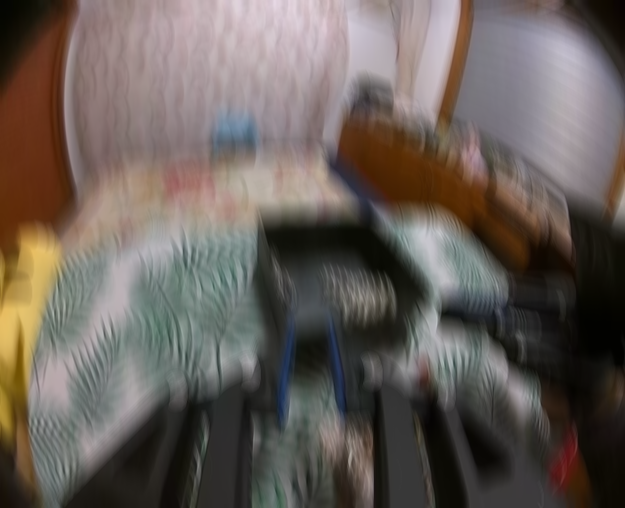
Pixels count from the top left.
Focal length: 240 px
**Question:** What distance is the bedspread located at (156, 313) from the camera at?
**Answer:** The camera is 0.188m from the bedspread located at (156, 313).

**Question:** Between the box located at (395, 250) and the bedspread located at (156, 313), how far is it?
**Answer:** Best guess: 0.239m.

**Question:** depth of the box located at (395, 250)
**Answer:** It's 0.230m away.

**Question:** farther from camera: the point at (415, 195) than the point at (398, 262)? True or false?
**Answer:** True.

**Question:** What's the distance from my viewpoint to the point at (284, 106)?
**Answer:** 1.672m.

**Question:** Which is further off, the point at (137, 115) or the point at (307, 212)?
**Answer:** The point at (137, 115) is more distant.

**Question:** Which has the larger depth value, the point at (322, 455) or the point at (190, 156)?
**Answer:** I'd go with the point at (190, 156).

